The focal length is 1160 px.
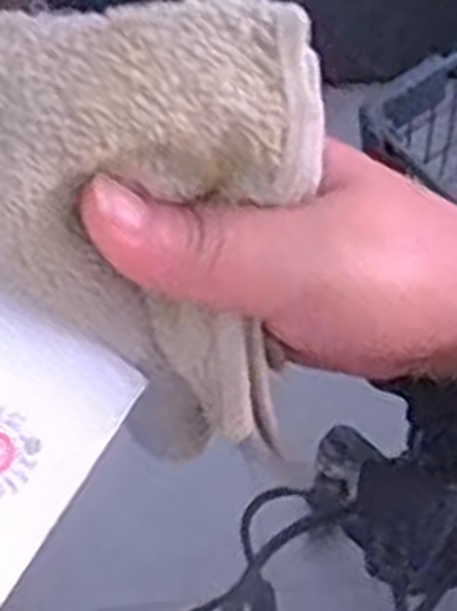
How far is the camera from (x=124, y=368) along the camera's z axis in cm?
28.1

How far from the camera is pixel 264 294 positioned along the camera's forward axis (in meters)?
0.253

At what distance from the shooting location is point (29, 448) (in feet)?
0.864

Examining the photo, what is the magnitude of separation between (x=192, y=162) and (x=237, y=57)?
0.078 ft

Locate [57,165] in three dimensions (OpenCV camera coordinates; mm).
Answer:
(-34, -27, 226)

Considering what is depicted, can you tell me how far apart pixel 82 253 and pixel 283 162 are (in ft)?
0.153

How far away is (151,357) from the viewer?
28.0 centimetres

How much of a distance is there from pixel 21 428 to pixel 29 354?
1.7 cm

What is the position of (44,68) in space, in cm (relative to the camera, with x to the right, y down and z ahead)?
(-3.6, -4.6, 22.4)

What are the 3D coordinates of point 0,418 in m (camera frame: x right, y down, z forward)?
(-0.052, 0.026, 0.260)

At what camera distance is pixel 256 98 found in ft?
0.769

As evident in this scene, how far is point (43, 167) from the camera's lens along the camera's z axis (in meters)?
0.226

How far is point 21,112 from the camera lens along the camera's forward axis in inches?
8.76

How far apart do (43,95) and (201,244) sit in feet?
0.154

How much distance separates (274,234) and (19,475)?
0.080m

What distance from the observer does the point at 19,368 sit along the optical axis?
0.264 m

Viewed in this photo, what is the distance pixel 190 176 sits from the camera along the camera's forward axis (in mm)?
246
